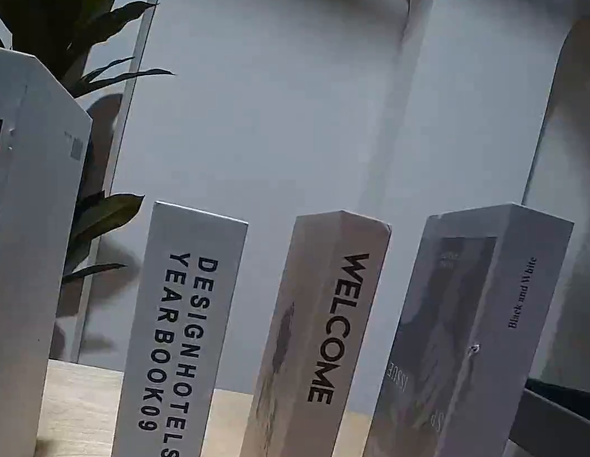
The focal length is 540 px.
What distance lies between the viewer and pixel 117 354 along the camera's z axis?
172.7 cm

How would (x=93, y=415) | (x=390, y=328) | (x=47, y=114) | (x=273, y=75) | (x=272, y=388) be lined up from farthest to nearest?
(x=273, y=75), (x=390, y=328), (x=93, y=415), (x=272, y=388), (x=47, y=114)

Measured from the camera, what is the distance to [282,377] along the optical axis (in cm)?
33.6

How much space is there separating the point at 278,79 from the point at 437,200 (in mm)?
636

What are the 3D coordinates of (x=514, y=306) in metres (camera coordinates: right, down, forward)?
(0.124, 0.040, 0.298)

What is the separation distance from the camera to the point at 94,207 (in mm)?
1468

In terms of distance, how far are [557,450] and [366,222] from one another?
368mm

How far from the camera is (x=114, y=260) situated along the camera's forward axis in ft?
5.645

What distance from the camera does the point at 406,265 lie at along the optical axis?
1.726 meters

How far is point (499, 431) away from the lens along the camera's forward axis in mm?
294

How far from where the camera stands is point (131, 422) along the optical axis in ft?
0.868

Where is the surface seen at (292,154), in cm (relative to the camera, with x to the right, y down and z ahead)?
(-1.0, -25.0, 183.8)

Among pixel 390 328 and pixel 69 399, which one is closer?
pixel 69 399

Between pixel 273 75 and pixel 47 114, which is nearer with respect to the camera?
pixel 47 114

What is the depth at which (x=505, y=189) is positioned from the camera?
1.807m

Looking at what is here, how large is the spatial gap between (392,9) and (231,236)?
1.833m

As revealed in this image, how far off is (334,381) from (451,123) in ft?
5.258

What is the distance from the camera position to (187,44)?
5.795 ft

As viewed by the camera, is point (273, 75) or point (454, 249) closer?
point (454, 249)

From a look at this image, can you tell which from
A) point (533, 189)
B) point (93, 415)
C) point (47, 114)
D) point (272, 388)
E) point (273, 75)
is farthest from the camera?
point (533, 189)

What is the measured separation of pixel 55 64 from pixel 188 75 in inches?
20.93

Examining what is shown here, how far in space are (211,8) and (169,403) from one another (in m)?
1.710

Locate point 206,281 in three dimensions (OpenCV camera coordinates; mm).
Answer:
(-45, 24, 271)
